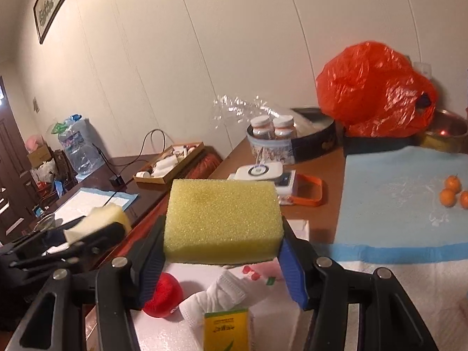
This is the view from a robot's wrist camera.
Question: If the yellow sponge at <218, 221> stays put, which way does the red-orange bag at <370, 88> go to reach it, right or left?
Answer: Left

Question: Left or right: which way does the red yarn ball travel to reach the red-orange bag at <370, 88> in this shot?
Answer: Right

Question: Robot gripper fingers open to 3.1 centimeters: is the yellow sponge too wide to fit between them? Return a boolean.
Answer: True

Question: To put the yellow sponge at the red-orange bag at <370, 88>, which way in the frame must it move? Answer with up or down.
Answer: Up

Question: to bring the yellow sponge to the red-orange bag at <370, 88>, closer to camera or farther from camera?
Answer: Farther

